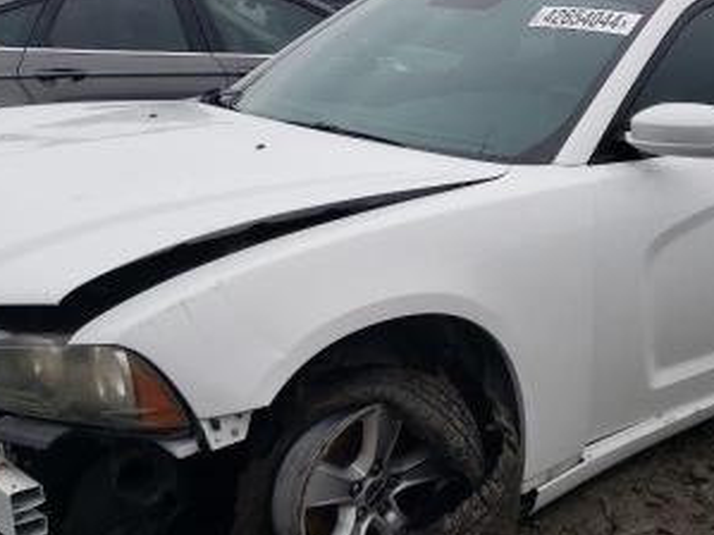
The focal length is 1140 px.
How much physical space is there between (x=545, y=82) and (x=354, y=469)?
1206mm

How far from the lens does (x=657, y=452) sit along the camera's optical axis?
3.60 metres

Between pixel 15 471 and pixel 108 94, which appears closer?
pixel 15 471

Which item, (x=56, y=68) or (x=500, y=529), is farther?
(x=56, y=68)

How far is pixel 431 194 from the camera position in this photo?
8.78 feet

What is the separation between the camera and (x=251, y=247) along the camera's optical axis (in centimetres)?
243

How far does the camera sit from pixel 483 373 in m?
2.78

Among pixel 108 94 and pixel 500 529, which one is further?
pixel 108 94

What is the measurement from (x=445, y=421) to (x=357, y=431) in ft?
0.68

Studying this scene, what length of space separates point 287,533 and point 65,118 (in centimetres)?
171

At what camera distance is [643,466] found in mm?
3515

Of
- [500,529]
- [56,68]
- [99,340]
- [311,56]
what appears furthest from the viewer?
[56,68]

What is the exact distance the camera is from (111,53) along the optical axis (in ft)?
19.3

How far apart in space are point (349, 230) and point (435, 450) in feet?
1.86

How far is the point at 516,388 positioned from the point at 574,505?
2.29 ft

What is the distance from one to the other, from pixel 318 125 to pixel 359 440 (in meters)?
1.05

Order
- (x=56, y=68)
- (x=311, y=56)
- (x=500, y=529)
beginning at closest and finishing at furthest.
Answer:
(x=500, y=529) → (x=311, y=56) → (x=56, y=68)

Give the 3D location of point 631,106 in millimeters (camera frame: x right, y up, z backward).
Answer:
(727, 426, -3015)

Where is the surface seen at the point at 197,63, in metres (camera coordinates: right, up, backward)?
(-0.85, 1.09, -6.16)

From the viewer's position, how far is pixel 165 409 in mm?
2245

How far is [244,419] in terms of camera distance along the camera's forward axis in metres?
2.30

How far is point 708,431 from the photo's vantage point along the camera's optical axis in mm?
3770

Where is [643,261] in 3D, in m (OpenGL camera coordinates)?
(0.74, 0.02, -2.94)
